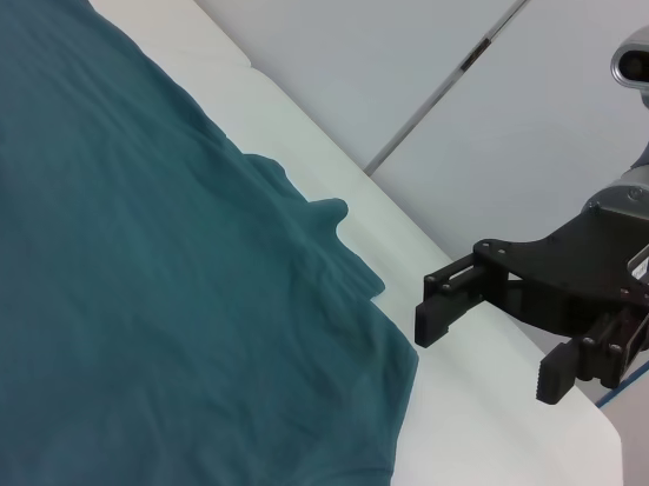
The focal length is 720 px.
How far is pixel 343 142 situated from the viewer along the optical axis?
2.815 ft

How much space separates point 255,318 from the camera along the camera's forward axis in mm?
420

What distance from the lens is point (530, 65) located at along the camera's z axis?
76.1 centimetres

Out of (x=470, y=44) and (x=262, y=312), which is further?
(x=470, y=44)

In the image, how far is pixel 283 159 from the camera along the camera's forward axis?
0.677 m

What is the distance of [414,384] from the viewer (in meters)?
0.511

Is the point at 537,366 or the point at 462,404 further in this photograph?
the point at 537,366

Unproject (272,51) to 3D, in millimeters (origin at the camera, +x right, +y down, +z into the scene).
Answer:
(-63, -233, 870)

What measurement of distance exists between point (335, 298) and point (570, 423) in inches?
12.47

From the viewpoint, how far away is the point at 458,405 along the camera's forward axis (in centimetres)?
53.9

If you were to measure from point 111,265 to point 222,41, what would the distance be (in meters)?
0.531

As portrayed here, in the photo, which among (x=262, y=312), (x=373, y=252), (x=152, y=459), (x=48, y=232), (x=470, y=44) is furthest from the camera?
(x=470, y=44)

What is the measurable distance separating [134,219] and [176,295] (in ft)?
0.192

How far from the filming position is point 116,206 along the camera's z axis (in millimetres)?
408

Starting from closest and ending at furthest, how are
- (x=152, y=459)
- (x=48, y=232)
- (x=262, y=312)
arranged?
(x=152, y=459)
(x=48, y=232)
(x=262, y=312)

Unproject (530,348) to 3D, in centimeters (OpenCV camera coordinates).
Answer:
(21.9, 11.3, 77.4)

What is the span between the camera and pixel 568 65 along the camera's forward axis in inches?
29.41

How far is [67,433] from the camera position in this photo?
0.880 ft

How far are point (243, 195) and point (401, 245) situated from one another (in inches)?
9.82

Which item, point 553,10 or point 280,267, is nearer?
point 280,267

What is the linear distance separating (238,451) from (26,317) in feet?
0.359

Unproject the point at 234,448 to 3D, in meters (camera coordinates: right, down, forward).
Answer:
(-0.040, 0.093, 0.326)

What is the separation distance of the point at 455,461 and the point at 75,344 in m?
0.269
